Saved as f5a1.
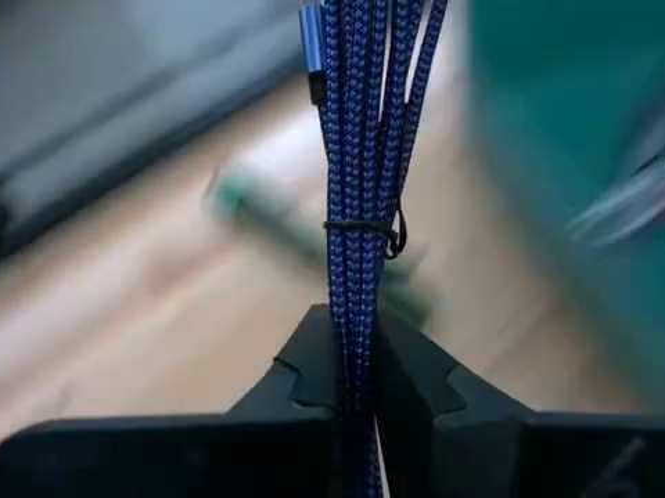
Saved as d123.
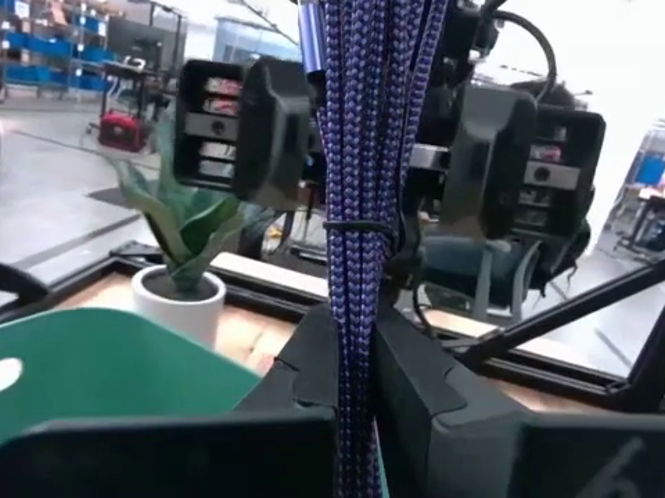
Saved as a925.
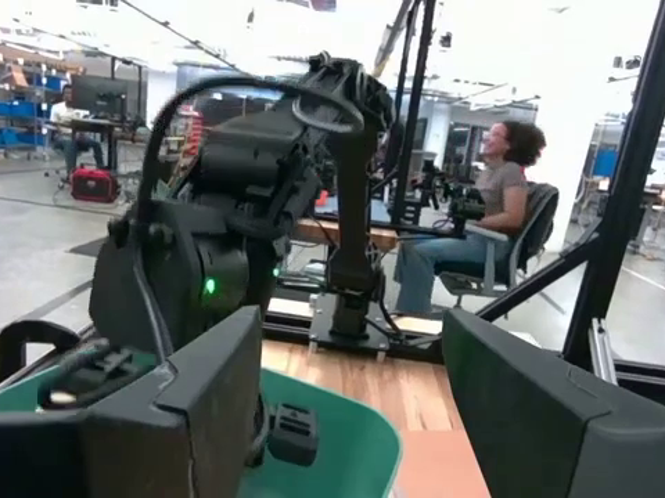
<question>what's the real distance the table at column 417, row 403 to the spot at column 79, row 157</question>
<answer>The distance is about 579 cm.</answer>
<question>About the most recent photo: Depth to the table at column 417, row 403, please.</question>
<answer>About 60 cm.</answer>
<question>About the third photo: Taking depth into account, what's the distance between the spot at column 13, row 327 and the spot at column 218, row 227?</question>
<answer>My estimate is 49 cm.</answer>
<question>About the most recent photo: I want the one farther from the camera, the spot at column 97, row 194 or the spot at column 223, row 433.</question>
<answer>The more distant is the spot at column 97, row 194.</answer>
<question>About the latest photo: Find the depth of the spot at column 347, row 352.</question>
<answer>The spot at column 347, row 352 sits about 71 cm away.</answer>
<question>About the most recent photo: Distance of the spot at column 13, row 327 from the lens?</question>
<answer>Around 57 cm.</answer>
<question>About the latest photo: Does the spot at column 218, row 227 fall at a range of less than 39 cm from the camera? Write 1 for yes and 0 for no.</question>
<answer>1</answer>
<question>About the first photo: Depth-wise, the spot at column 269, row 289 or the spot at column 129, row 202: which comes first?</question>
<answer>The spot at column 269, row 289 is in front.</answer>
